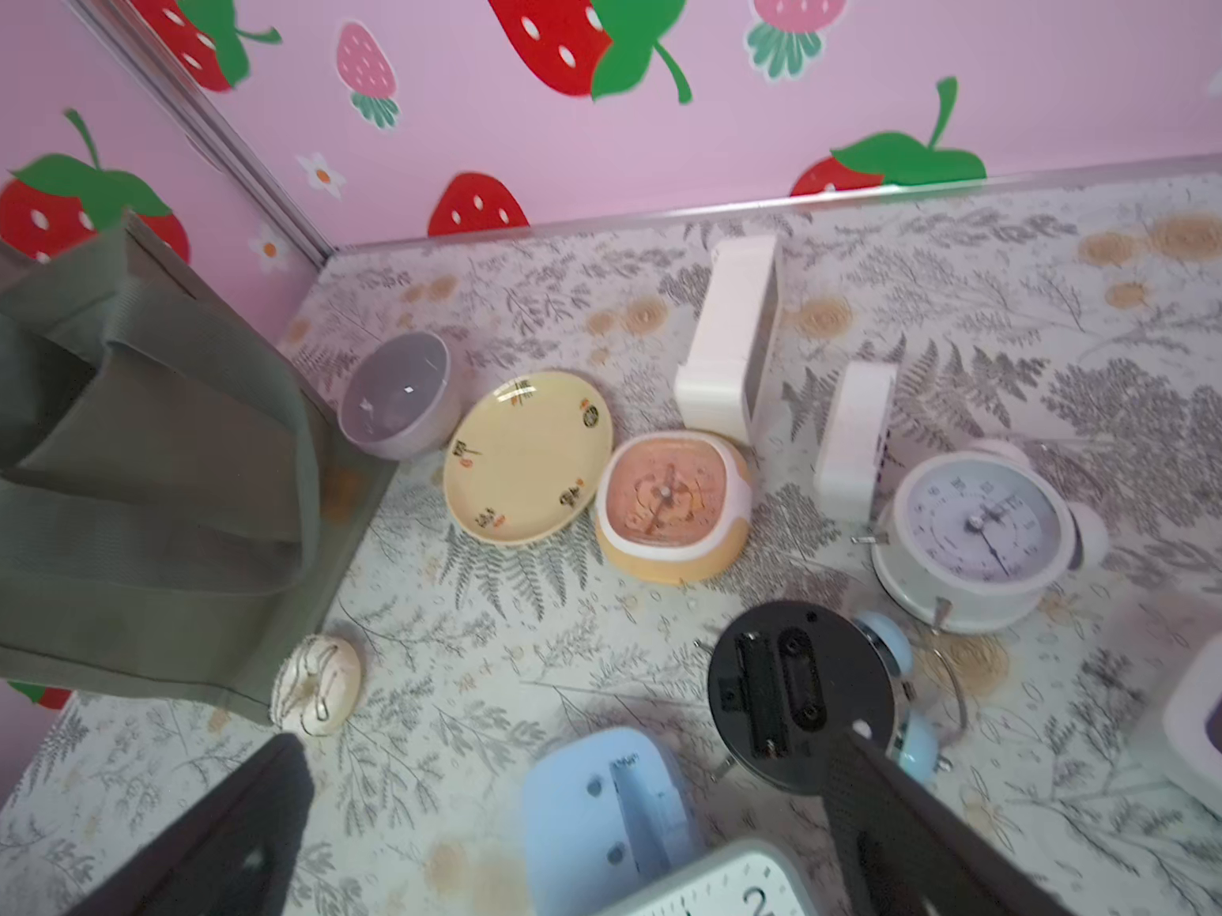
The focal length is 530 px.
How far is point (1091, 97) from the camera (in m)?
0.373
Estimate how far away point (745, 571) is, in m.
0.347
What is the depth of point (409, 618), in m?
0.425
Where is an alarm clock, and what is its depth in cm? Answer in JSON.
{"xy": [979, 531], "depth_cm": 27.2}
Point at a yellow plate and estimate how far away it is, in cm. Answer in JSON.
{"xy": [531, 446], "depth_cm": 45.6}
